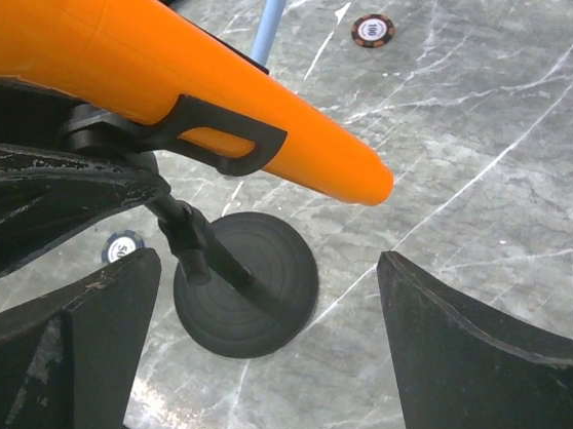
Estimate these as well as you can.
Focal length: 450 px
the orange microphone side-to-side offset - left by 4.5 cm
